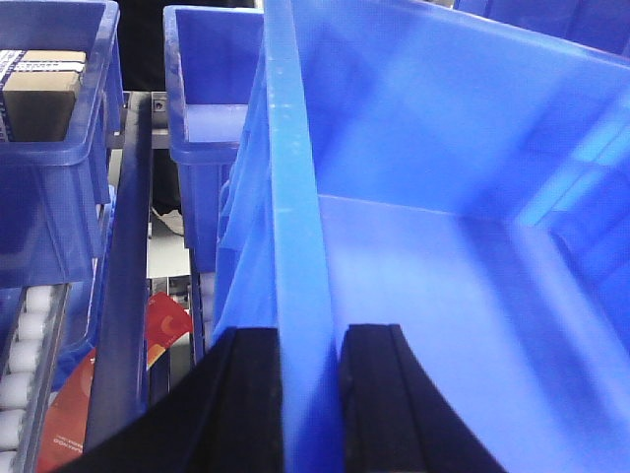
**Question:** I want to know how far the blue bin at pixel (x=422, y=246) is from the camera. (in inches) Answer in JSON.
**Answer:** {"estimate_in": 15.7}

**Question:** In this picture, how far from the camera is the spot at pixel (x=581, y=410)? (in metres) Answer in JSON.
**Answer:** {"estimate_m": 0.329}

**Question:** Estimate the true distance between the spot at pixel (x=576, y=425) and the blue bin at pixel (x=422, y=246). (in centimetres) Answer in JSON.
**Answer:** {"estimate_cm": 15.8}

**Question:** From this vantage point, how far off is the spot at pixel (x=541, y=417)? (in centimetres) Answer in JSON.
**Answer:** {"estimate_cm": 31.6}

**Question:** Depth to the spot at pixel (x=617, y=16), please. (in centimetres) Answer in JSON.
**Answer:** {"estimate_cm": 59.7}

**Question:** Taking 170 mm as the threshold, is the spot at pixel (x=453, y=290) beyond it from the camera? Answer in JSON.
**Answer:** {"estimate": true}

